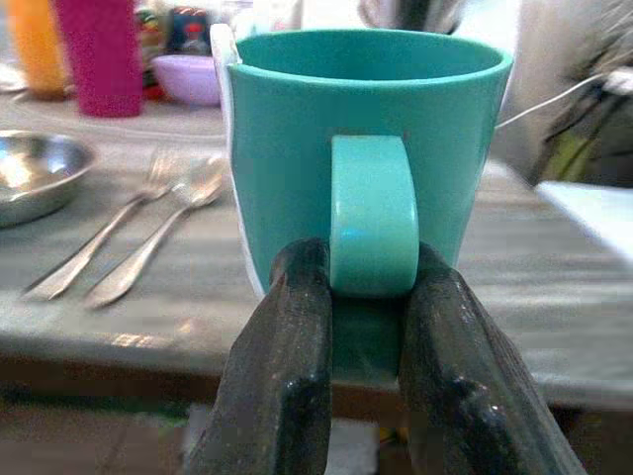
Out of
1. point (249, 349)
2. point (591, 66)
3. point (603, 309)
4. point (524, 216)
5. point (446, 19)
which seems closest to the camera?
point (249, 349)

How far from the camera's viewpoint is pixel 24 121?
19.20 inches

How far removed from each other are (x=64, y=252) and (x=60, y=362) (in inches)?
3.19

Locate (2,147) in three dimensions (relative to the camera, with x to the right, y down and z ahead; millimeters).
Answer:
(-260, -68, 329)

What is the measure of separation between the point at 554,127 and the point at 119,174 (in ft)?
2.575

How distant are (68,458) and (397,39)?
3.352 ft

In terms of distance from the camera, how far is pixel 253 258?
12.8 centimetres

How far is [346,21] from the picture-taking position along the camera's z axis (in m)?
0.559

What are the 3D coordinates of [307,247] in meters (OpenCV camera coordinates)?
(-0.002, 0.004, 0.086)

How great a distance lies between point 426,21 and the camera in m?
0.510

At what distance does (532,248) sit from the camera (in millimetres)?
304

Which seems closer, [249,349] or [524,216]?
[249,349]

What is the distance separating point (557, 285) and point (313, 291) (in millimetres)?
249

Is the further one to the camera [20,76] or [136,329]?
[20,76]

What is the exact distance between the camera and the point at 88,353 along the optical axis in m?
0.194

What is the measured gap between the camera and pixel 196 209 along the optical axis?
0.315 meters

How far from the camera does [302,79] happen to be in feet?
0.261

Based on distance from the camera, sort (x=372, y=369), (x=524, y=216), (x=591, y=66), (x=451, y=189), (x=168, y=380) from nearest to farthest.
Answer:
(x=372, y=369) < (x=451, y=189) < (x=168, y=380) < (x=524, y=216) < (x=591, y=66)

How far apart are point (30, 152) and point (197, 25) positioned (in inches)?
18.09

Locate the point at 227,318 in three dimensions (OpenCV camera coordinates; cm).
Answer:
(-4.8, 4.6, 21.3)

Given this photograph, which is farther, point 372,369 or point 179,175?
point 179,175

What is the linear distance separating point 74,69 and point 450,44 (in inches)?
20.52

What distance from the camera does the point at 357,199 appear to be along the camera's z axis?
0.235ft
